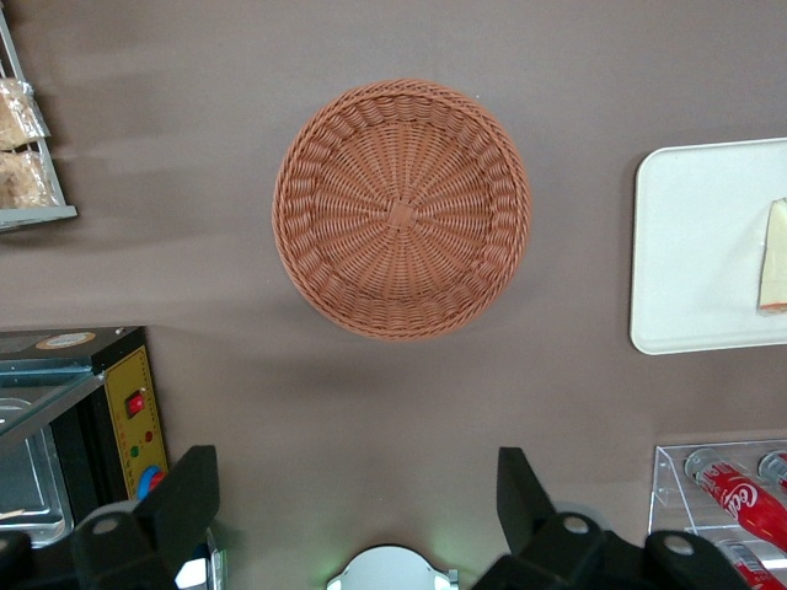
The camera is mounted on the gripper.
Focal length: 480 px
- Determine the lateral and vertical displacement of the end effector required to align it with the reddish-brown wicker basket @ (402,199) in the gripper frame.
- You'd go 22 mm right and 105 mm up.
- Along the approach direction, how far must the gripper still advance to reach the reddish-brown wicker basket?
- Around 436 mm to go.
